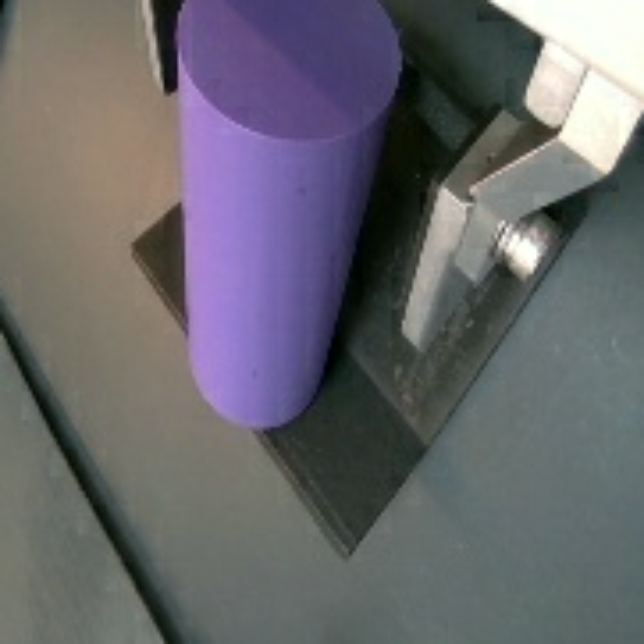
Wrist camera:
depth from camera for the surface at (364,542)
Reply in plain English. Looks like 22.1 centimetres.
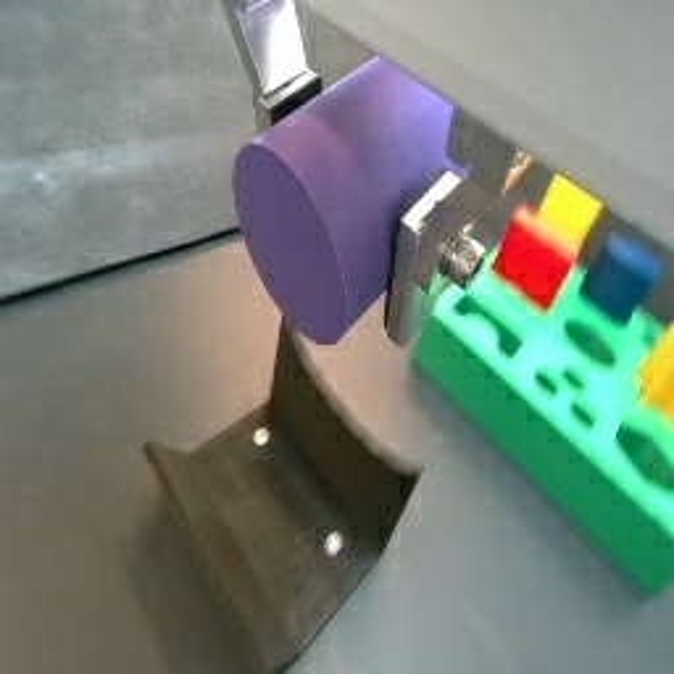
depth from camera for the surface at (456,182)
Reply in plain English. Looks like 11.4 centimetres.
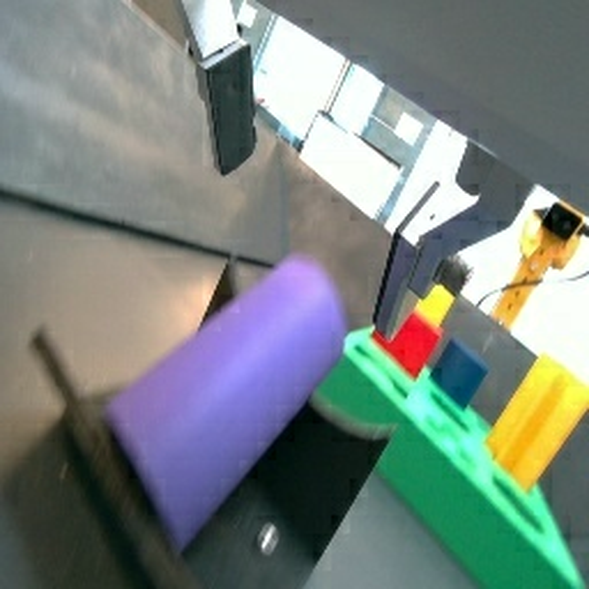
depth from camera for the surface at (118,484)
Reply in plain English. Looks like 11.7 centimetres.
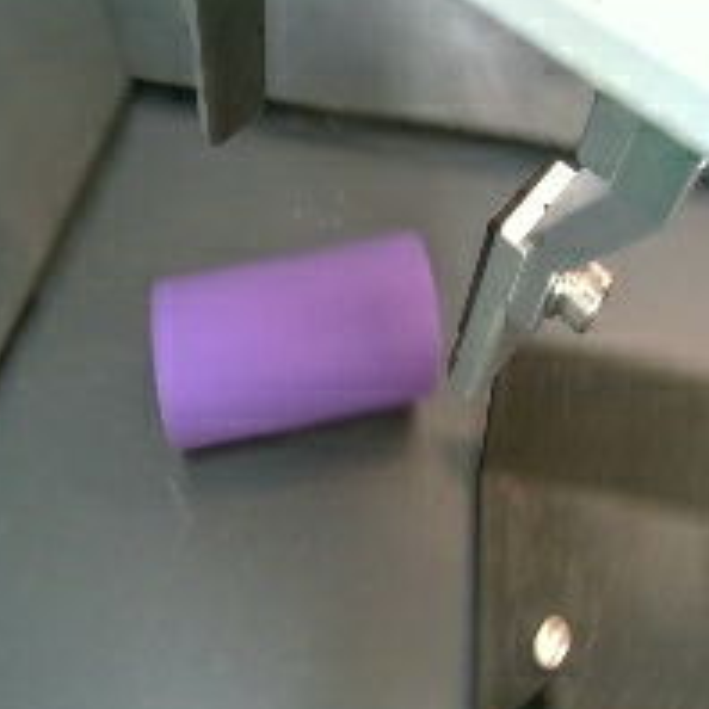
depth from camera for the surface at (320,327)
Reply in plain English. Looks like 19.6 centimetres.
